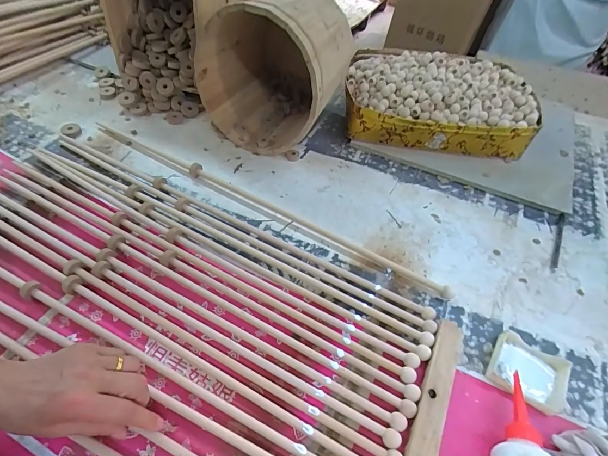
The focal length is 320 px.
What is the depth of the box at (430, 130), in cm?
69.1
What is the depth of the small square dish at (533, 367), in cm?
39.2
